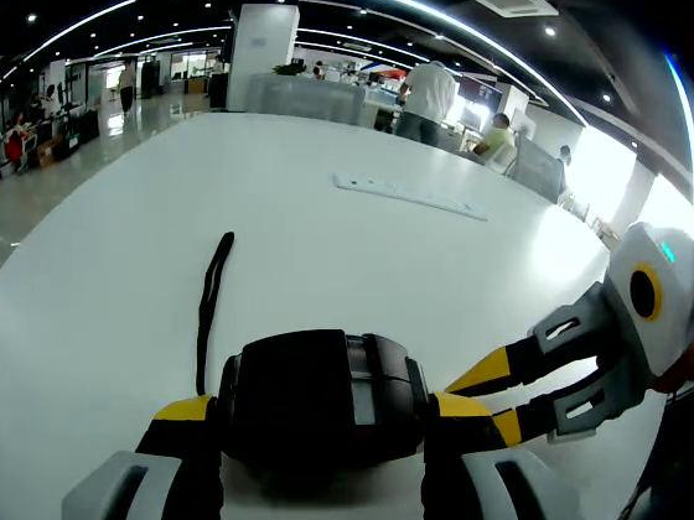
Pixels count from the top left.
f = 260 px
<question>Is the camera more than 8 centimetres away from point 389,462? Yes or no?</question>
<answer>yes</answer>
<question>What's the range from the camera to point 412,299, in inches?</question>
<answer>8.9 inches</answer>
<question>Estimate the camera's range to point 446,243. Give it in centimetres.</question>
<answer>31.1 centimetres</answer>
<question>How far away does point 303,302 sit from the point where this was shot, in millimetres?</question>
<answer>198 millimetres</answer>
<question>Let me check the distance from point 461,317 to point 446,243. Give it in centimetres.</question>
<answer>11.9 centimetres</answer>
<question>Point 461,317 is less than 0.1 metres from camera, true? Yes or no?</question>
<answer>no</answer>
